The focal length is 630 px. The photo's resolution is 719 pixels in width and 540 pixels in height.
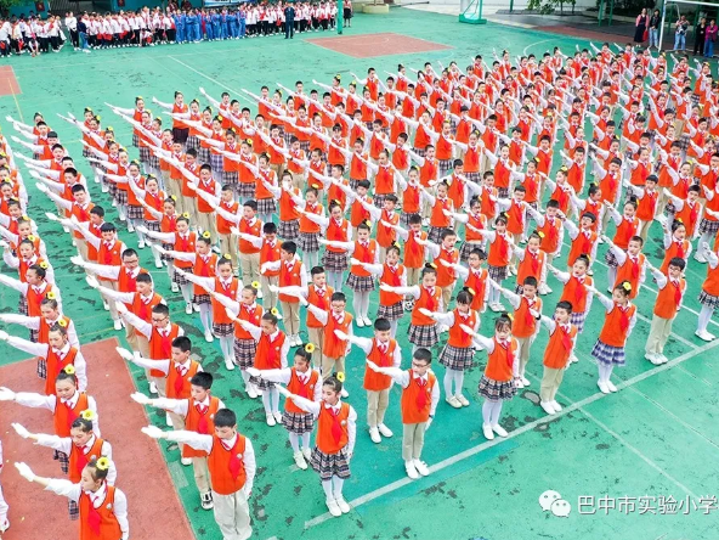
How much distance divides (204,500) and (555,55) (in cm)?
1719

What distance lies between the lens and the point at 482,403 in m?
7.23

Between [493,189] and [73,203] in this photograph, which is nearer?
[73,203]

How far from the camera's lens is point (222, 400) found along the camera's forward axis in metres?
7.11

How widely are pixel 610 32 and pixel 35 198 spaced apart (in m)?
27.2

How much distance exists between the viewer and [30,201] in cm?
1216

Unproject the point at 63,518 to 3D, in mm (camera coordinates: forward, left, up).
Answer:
(5576, 2636, -2214)

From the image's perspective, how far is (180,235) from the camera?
7.95 meters

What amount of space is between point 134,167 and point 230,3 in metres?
26.1

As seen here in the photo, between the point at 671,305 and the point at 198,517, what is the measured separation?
19.0 feet

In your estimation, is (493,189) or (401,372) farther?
(493,189)

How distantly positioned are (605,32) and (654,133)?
59.9 feet

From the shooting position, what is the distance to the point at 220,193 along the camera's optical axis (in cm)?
960

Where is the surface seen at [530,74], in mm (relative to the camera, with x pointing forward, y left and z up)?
(17585, -4686, 5360)

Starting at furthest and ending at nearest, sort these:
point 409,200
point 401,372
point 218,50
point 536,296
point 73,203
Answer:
point 218,50
point 409,200
point 73,203
point 536,296
point 401,372

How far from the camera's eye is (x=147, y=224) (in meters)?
9.36

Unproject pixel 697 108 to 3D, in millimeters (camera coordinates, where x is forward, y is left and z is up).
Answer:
(15444, -8098, 3856)

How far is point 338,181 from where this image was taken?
9.94 metres

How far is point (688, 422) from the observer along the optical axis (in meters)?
6.96

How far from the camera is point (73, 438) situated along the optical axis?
4673mm

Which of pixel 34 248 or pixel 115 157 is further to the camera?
pixel 115 157

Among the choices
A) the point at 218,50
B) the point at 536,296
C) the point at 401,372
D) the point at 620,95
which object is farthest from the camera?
the point at 218,50

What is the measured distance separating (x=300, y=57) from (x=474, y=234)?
18189mm
